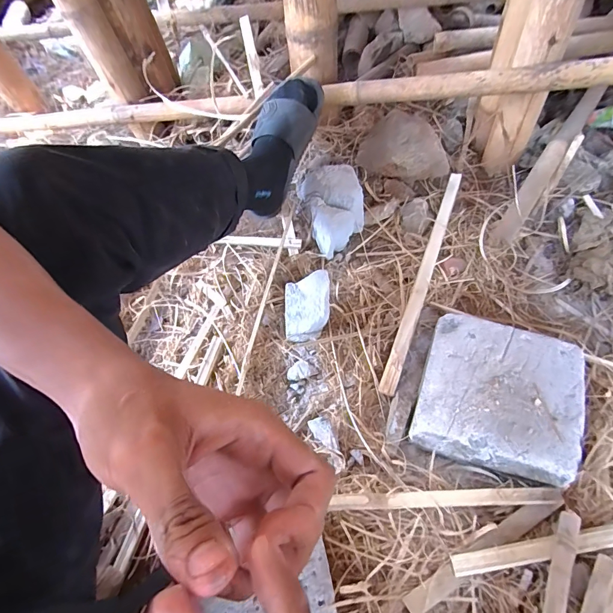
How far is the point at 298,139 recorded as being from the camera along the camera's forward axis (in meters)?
0.73

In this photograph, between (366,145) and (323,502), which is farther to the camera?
(366,145)

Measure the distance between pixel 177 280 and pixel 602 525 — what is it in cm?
72.6

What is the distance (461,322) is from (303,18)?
67.2cm

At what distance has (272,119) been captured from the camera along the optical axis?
715 mm

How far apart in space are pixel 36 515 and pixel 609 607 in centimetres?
57.1

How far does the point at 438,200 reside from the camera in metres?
0.83

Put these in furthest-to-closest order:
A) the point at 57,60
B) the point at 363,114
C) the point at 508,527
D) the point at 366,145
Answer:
the point at 57,60 → the point at 363,114 → the point at 366,145 → the point at 508,527

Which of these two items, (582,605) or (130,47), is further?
(130,47)

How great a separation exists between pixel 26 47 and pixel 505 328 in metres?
1.76

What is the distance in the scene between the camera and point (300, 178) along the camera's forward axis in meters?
0.88

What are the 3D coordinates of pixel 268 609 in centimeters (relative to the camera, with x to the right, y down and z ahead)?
(-1.2, 9.6, 12.1)

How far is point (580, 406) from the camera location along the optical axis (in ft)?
1.64

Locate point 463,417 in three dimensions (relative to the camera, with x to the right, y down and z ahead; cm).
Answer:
(20.5, 14.5, 49.9)

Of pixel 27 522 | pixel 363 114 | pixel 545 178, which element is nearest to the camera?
pixel 27 522

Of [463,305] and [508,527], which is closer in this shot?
[508,527]

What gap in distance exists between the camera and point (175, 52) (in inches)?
51.49

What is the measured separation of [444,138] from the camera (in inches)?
37.34

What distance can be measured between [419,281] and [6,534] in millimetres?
635

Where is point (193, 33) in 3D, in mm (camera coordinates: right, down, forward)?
(-364, -881, 1230)

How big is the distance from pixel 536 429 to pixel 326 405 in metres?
0.29

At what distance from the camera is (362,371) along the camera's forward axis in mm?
622

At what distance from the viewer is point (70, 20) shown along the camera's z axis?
2.603 feet
